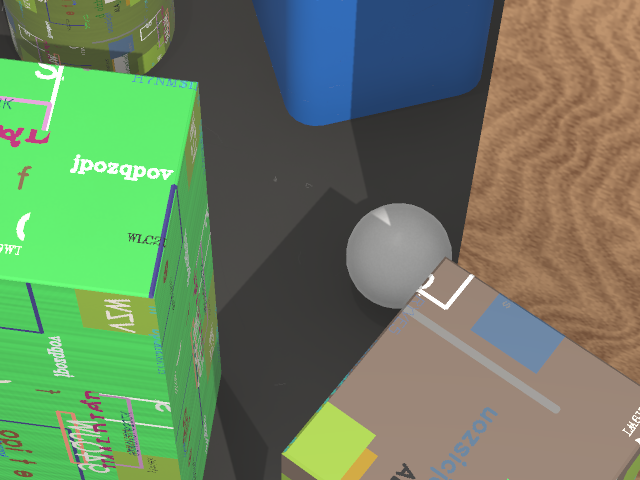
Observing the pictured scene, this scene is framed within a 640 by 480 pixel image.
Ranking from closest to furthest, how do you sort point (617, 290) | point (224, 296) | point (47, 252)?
1. point (47, 252)
2. point (617, 290)
3. point (224, 296)

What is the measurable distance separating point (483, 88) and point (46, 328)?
0.975ft

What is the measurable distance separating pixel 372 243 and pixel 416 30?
0.09 metres

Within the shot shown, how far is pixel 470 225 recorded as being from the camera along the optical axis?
501mm

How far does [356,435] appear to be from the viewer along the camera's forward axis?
445 mm

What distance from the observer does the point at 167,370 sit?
1.652 feet

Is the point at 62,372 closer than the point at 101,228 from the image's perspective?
No

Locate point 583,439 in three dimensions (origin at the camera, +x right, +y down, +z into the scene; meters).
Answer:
(0.067, 0.051, 0.446)

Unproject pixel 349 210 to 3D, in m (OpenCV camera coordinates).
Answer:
(0.012, -0.012, 0.699)

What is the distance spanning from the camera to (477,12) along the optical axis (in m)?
0.68

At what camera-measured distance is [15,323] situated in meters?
0.48

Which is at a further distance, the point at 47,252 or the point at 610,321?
the point at 610,321

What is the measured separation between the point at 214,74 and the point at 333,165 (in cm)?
6.6

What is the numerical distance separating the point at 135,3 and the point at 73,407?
0.21m

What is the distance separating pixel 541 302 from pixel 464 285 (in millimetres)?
60

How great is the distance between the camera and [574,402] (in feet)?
1.48

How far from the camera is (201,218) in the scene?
21.22 inches

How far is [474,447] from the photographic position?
0.44 meters

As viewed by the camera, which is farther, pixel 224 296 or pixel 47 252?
pixel 224 296

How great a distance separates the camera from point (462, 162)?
711 mm

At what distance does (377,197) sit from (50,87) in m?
0.24

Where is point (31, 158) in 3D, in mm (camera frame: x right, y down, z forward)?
(-79, -22, 478)

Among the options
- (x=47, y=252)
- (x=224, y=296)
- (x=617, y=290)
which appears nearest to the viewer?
(x=47, y=252)
